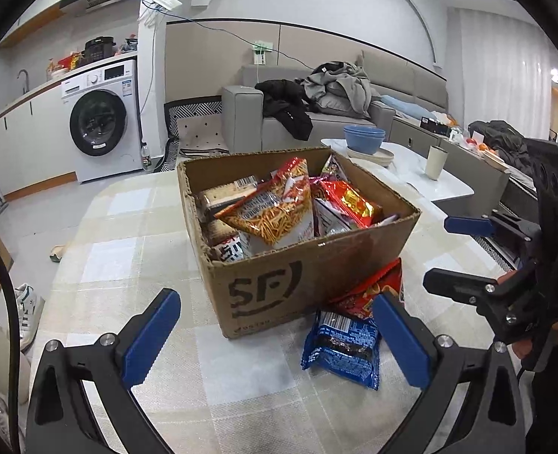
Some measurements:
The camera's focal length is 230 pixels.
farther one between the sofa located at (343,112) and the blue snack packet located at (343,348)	the sofa
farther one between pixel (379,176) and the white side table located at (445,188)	the white side table located at (445,188)
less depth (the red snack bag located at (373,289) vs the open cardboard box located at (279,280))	the open cardboard box
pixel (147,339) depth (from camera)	7.0 cm
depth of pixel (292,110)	146.2 cm
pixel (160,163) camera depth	153.9 cm
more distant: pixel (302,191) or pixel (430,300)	pixel (430,300)
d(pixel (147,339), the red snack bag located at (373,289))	17.5 cm
